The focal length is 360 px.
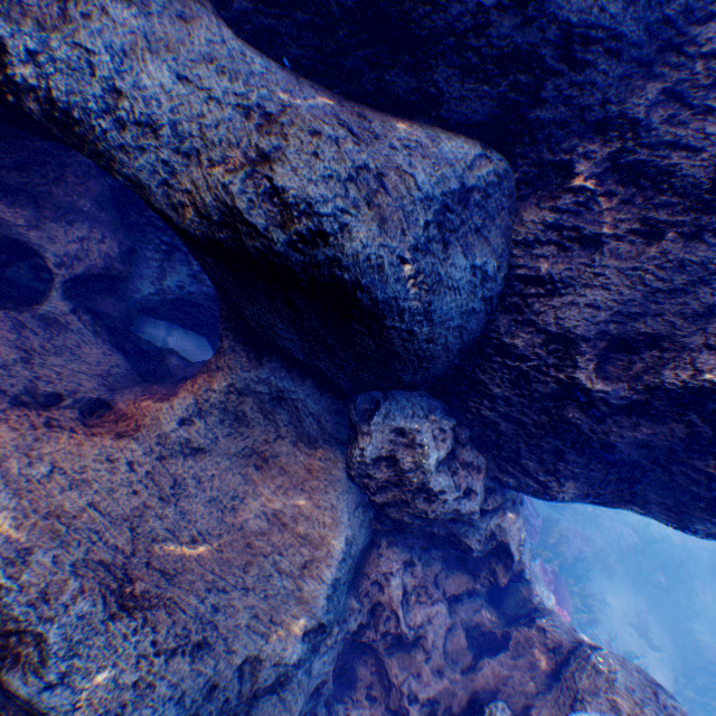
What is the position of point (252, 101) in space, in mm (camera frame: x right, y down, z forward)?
(-611, -1483, 2068)

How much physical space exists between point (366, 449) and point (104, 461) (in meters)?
2.13

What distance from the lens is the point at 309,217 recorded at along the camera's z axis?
194cm

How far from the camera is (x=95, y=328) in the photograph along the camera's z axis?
150 inches

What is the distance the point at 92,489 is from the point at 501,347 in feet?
11.2

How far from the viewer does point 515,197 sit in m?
2.63

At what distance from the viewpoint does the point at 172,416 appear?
10.5 feet

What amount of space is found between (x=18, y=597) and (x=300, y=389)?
2297mm

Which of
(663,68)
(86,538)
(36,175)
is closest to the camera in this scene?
(663,68)

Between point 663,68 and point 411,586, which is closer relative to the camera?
point 663,68

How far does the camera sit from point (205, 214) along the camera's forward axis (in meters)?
2.00

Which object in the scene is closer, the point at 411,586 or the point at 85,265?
the point at 85,265

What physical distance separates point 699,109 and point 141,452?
15.2 ft

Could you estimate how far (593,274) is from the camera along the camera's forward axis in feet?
8.61

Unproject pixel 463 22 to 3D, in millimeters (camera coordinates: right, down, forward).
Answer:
(628, -1989, 2125)

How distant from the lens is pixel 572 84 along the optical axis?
2.25 meters

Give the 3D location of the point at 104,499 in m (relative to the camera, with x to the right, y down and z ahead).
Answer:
(-1.94, 1.08, 2.74)

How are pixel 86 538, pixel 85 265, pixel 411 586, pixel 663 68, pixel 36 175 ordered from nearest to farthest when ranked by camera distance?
pixel 663 68 → pixel 86 538 → pixel 36 175 → pixel 85 265 → pixel 411 586

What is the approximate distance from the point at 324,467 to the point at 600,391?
2.52 metres

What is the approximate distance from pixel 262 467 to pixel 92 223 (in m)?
3.06

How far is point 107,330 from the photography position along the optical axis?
396cm

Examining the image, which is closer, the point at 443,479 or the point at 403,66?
the point at 403,66

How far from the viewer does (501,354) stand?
3.00 metres
